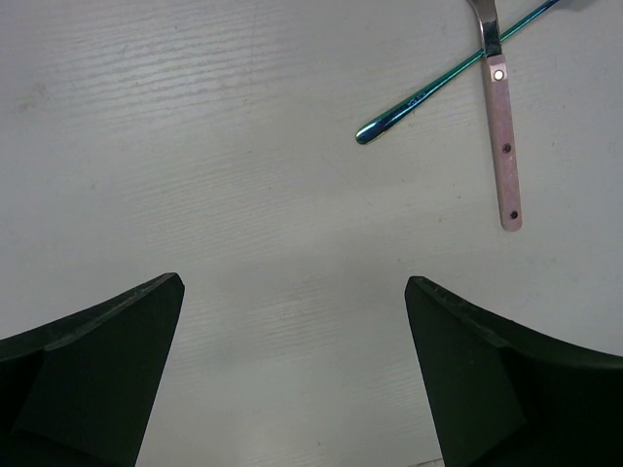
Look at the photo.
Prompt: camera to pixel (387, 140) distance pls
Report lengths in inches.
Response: 9.7 inches

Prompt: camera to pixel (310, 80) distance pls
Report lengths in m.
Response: 0.236 metres

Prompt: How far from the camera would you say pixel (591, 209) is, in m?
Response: 0.267 metres

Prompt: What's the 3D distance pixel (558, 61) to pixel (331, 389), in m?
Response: 0.273 metres

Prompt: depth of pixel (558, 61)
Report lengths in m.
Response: 0.245 metres

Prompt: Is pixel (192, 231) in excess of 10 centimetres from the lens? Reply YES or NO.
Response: YES

